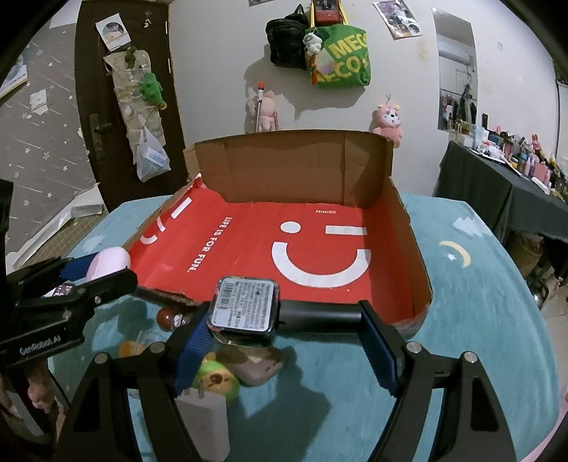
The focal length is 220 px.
- Which is nearer in depth, the red ball seen at (166, 317) or the brown stone seen at (256, 366)?
- the brown stone
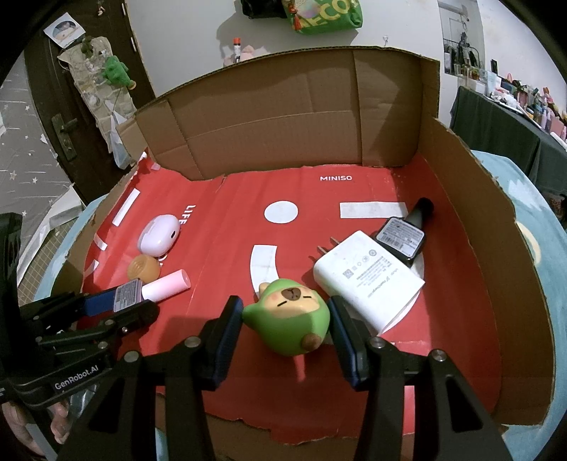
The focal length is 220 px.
- Which is nearer in depth, the spot at (424, 113) or the matte white charger seen at (368, 279)?
- the matte white charger seen at (368, 279)
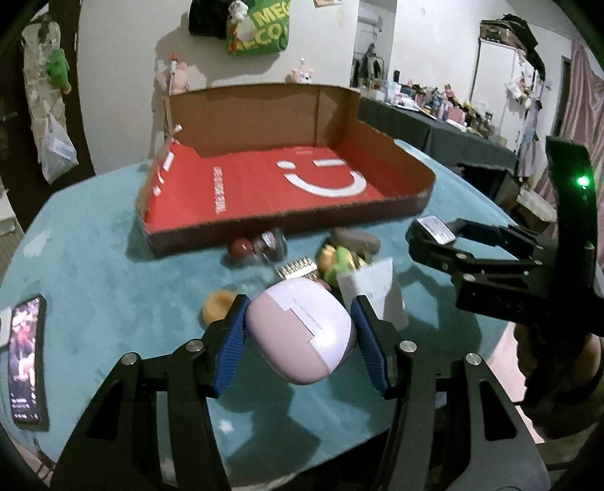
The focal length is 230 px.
- Which is nearer in depth, the pink egg-shaped case seen at (302, 334) or the spot at (164, 71)?
- the pink egg-shaped case seen at (302, 334)
